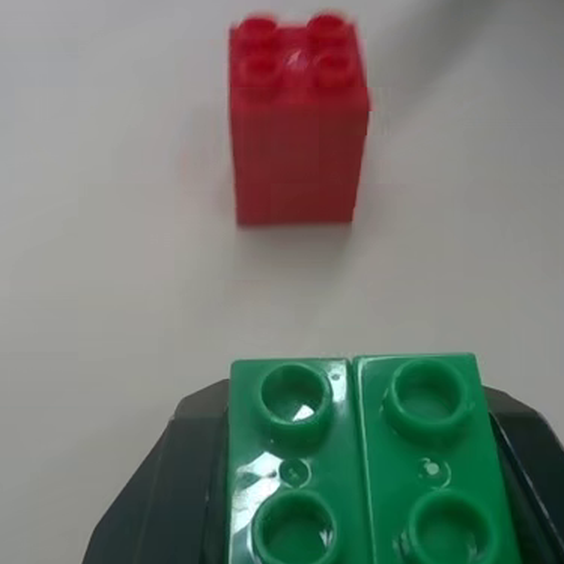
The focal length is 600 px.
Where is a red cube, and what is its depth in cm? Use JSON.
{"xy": [298, 121], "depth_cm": 13.3}
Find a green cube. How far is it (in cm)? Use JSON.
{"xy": [376, 497], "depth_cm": 6.8}
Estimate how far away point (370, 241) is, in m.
0.15
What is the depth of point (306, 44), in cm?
14.0
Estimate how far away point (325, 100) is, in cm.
13.1
